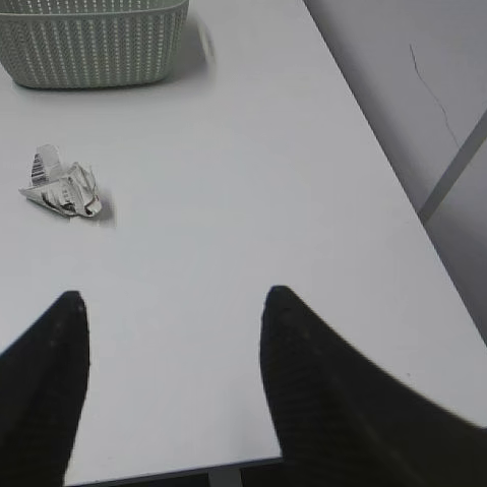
Do I correct left or right to get aligned with the waste paper seen at (x=62, y=188)?
left
would 14 centimeters of forward travel leave the gripper short of the waste paper seen at (x=62, y=188)
yes
